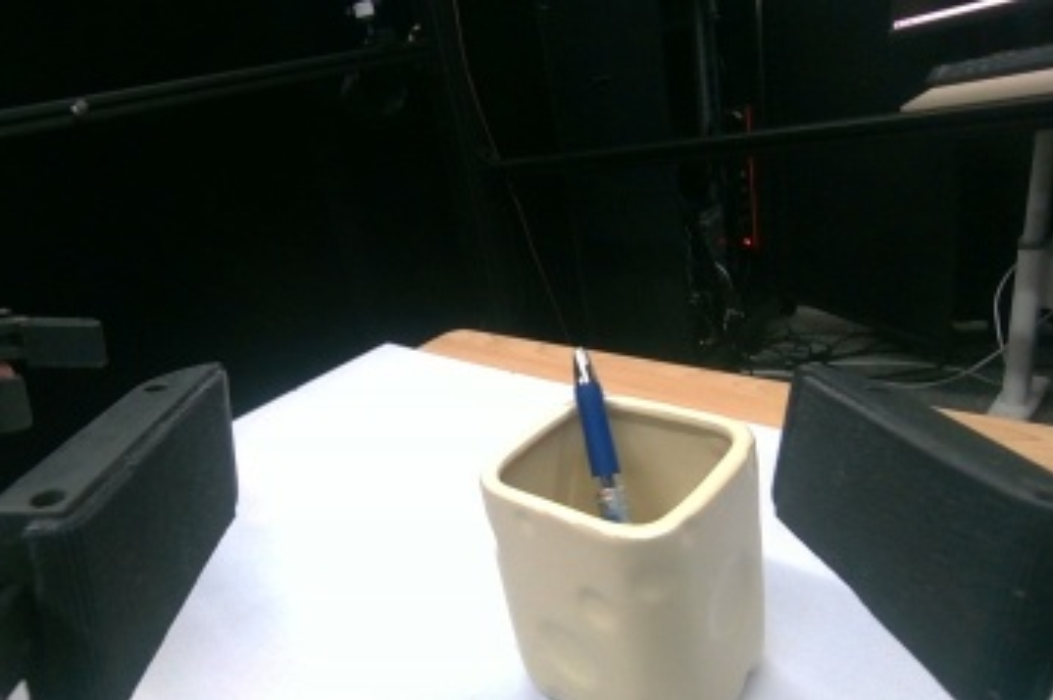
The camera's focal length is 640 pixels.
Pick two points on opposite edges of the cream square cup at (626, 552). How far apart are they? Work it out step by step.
Real size ≈ 9.5 cm
Endpoints: (498, 559), (760, 546)
Size in the image = √((760 − 498)² + (559 − 546)²) = 262 px
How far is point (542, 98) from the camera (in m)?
1.515
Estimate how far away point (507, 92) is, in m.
1.532
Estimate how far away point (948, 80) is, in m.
1.109
